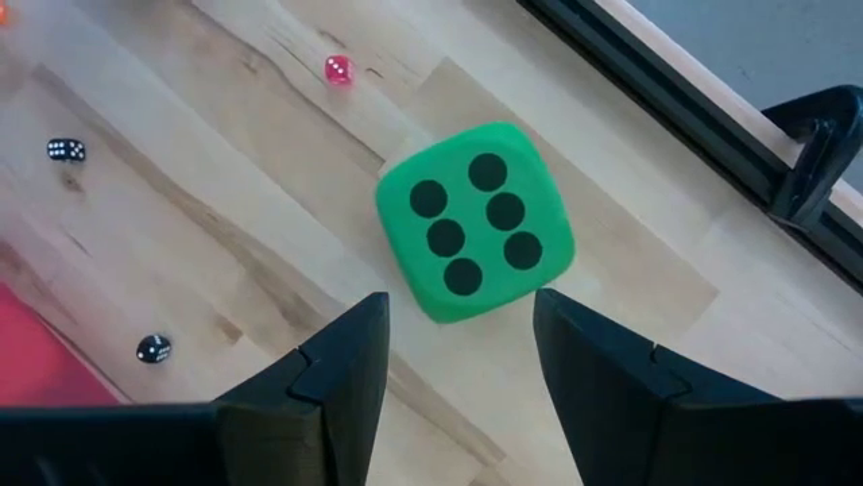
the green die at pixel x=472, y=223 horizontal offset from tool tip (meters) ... 0.009 to the right
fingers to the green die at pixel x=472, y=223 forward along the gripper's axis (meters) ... 0.090
